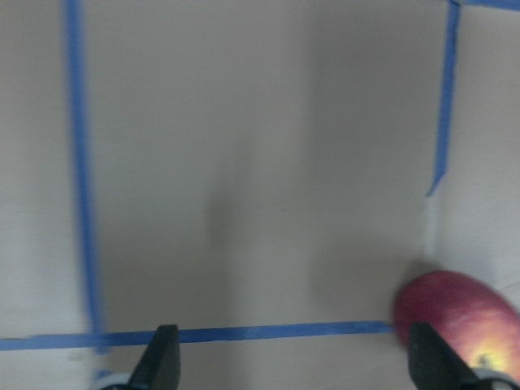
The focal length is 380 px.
How far left/right must the TCP travel to sit in line with the red apple? Answer in centimeters. Use signs: + is left.
Answer:
-11.2
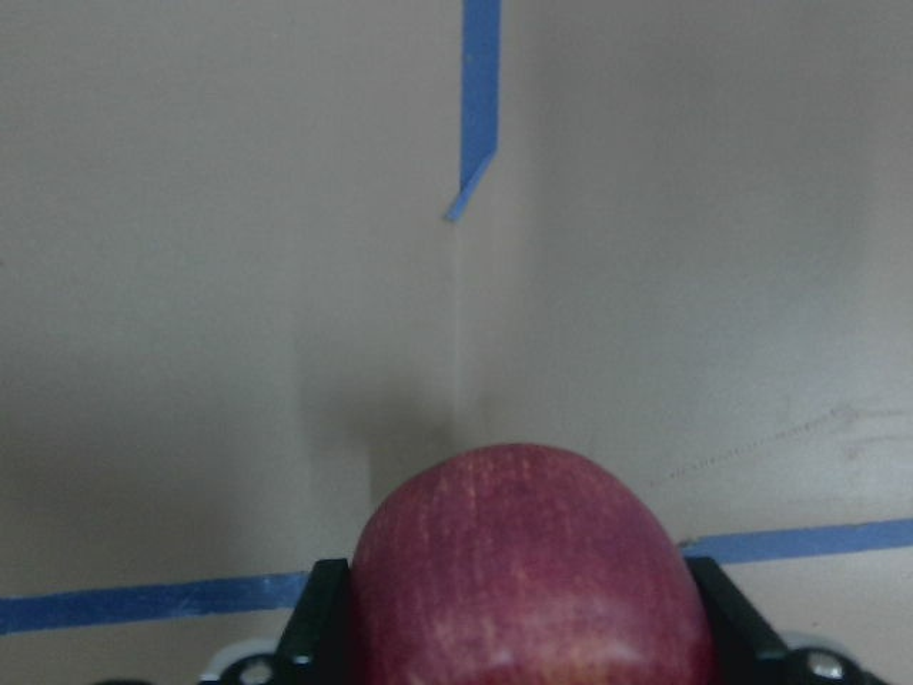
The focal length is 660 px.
How far left/right must the TCP travel to sit in line with the red apple? Answer in centimeters. Count left as positive.
Answer:
+0.3
